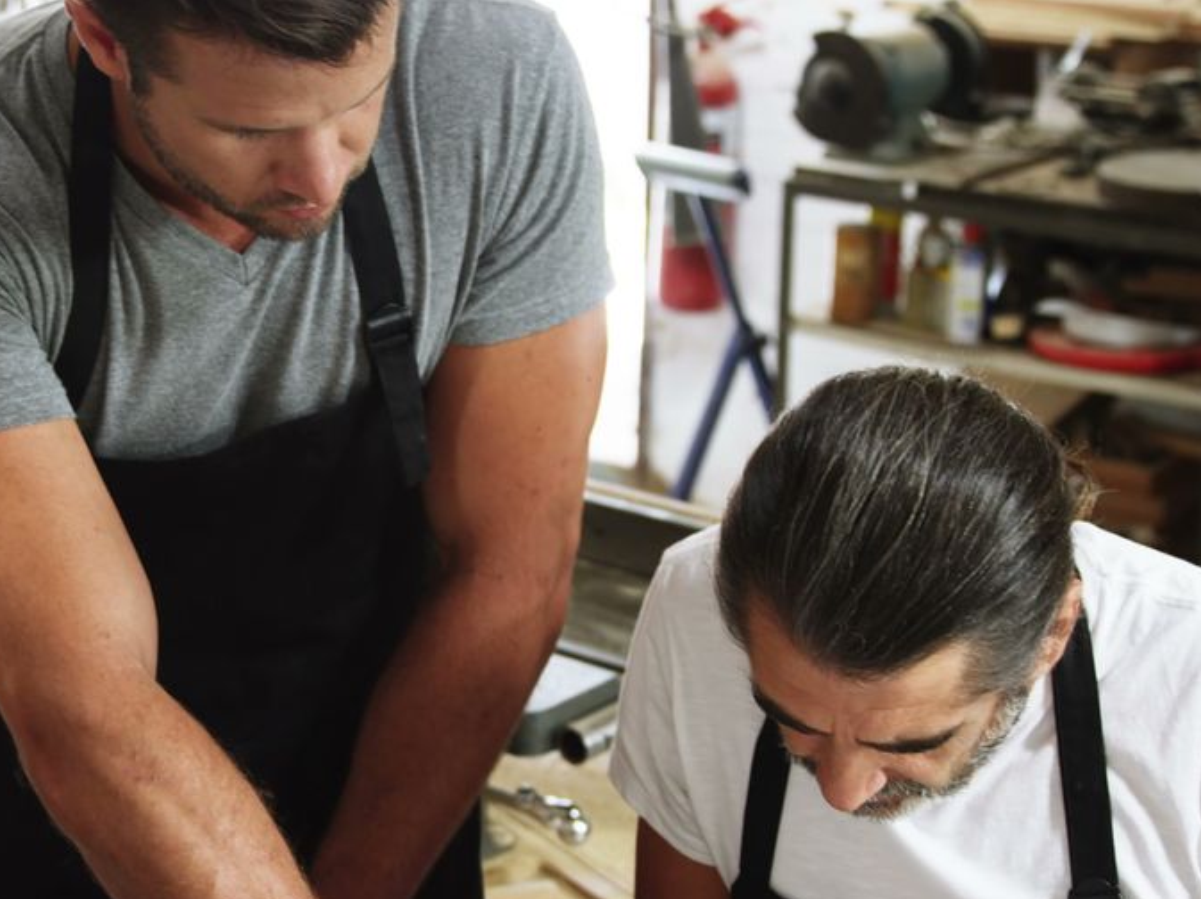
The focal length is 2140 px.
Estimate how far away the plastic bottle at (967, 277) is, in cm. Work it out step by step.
Edge pixels: (974, 224), (963, 346)
Physical size ≈ 23.7 cm
Size in the image = √((974 - 963)² + (346 - 224)²) = 122 px
Depth = focal length × physical size / size in the image = 2140 × 23.7 / 122 = 415.7 cm
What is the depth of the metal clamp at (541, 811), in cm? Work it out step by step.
Edge pixels: (492, 784), (588, 838)
Physical size ≈ 12.4 cm
Size in the image = √((588 - 492)² + (838 - 784)²) = 110 px
Depth = focal length × physical size / size in the image = 2140 × 12.4 / 110 = 241.2 cm
